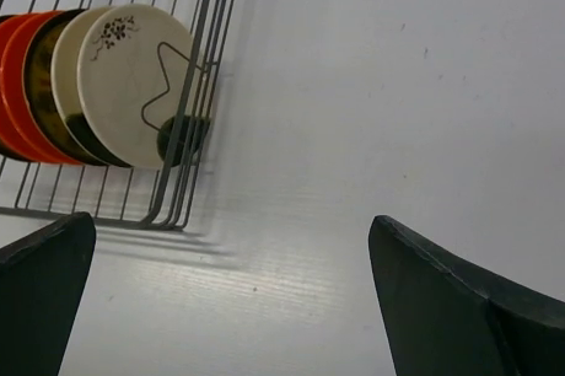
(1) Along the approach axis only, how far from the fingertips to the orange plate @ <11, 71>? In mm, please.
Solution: Approximately 247 mm.
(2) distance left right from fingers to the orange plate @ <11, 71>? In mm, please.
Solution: Left by 202 mm.
